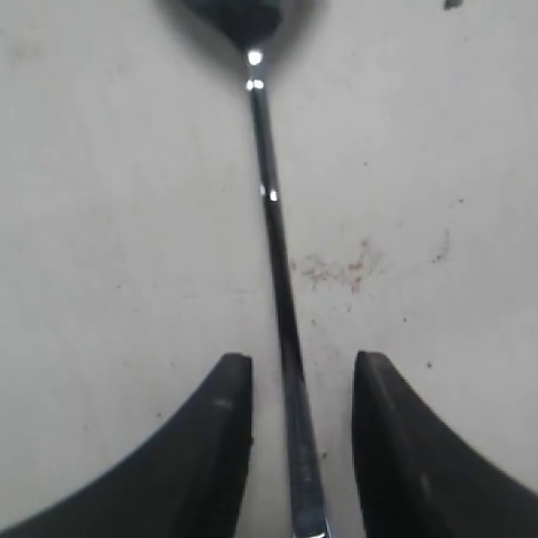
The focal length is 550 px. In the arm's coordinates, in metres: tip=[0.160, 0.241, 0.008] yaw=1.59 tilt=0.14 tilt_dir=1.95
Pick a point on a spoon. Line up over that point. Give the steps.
Spoon: pixel (248, 22)
Going straight down, the gripper lands at: (295, 350)
Error right in the image ≈ -0.011 m
Error up in the image ≈ 0.076 m
Image right, in the arm's axes = (cos(yaw), sin(yaw)) = (cos(1.59), sin(1.59)) = (-0.019, 1.000)
Image up, in the arm's axes = (-sin(yaw), cos(yaw)) = (-1.000, -0.019)
Move = error right × image right + error up × image up = -0.011 × (-0.019, 1.000) + 0.076 × (-1.000, -0.019) = (-0.076, -0.012) m
Goal = tip + move = (0.160, 0.241) + (-0.076, -0.012) = (0.084, 0.229) m
Length of the move = √((-0.076)² + (-0.012)²) = 0.077 m
Lined up to begin with (within 0.02 m)? 0.077 ≥ 0.02, so no
